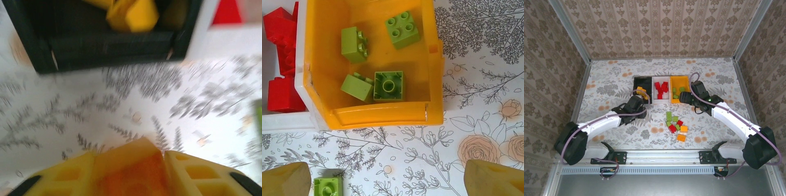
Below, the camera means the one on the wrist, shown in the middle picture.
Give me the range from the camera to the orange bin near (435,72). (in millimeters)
160mm
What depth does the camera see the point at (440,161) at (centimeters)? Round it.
22cm
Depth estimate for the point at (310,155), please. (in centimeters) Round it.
25cm
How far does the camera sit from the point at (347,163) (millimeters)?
242mm
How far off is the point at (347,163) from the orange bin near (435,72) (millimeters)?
155mm
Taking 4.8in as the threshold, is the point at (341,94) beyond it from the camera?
yes
